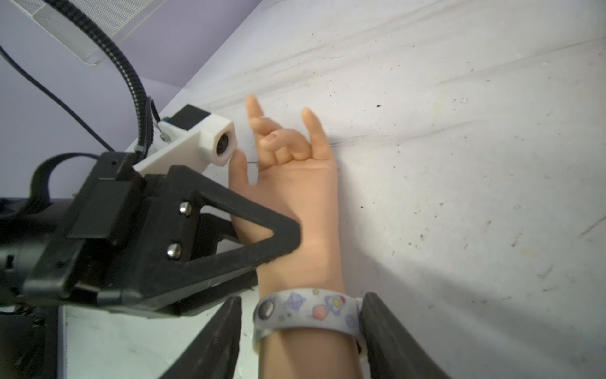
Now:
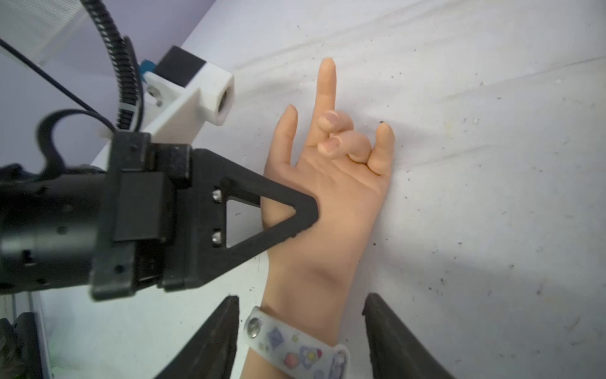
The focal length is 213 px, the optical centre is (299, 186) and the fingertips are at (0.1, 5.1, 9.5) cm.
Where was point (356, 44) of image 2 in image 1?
[362, 44]
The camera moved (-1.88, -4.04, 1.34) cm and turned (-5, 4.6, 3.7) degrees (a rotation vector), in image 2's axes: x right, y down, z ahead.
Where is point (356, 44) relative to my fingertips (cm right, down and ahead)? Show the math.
Same point in image 1: (362, 44)
Lens distortion: small, but non-square pixels can throw off triangulation
Estimated depth ≈ 24.1 cm
Right of the camera ≈ 6.5 cm
Down from the camera ≈ -15.0 cm
From the fingertips = (right, down, depth) - fingertips = (6.5, -15.0, 24.1) - (0.1, 5.1, 9.5) = (6.4, -20.1, 14.6) cm
Between the fingers? no
